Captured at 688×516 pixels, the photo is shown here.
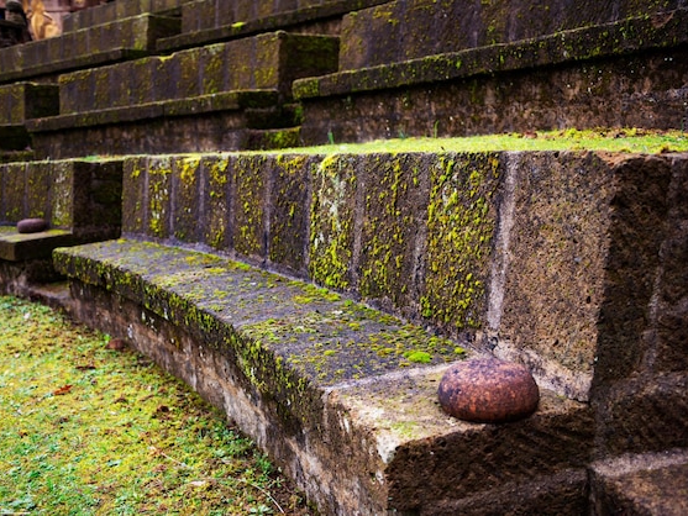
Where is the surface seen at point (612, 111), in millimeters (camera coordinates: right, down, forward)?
(981, -536, 2461)

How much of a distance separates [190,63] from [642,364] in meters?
4.83

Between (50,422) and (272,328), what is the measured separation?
113 centimetres

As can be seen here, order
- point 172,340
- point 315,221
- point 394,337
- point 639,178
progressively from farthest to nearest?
point 172,340
point 315,221
point 394,337
point 639,178

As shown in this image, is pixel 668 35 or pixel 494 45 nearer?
pixel 668 35

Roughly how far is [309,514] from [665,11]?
6.76ft

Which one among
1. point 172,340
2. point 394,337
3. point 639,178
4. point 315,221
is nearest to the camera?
point 639,178

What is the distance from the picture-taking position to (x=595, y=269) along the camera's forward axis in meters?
1.42

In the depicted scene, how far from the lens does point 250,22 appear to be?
245 inches

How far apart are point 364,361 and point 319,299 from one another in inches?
23.8

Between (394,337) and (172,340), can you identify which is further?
(172,340)

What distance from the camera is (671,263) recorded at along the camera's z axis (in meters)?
1.44

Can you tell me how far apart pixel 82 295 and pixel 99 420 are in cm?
155

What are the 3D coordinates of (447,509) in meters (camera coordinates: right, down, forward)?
(0.22, 0.53, 1.42)

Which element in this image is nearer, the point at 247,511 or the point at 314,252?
the point at 247,511

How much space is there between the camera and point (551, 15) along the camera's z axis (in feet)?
9.61

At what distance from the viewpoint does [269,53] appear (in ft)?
15.5

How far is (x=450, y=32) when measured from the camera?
136 inches

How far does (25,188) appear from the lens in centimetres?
508

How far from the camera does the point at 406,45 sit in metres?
3.71

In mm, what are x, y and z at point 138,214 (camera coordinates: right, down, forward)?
(-1281, -274, 4131)

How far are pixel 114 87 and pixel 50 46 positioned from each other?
4.24 m

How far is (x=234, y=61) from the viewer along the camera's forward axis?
5.10 metres
